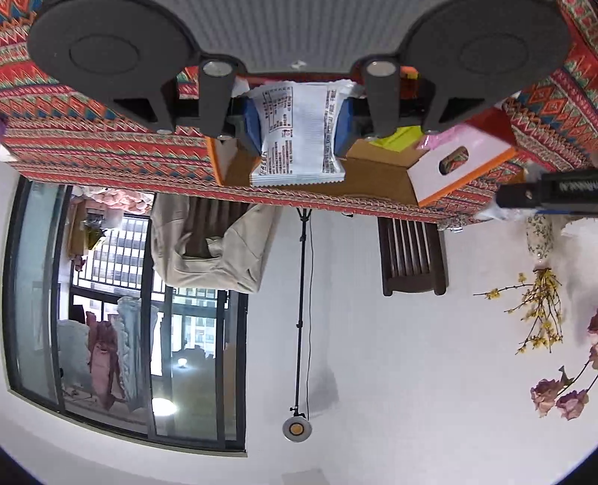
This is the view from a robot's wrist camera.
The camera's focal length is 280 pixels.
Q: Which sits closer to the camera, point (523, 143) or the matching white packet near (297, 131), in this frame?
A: matching white packet near (297, 131)
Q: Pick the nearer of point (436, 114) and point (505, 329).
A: point (436, 114)
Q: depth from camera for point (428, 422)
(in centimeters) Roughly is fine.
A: 77
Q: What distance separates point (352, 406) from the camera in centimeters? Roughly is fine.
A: 138
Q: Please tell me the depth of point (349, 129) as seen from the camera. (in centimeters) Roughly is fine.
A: 10
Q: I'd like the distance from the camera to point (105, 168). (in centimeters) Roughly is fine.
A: 48
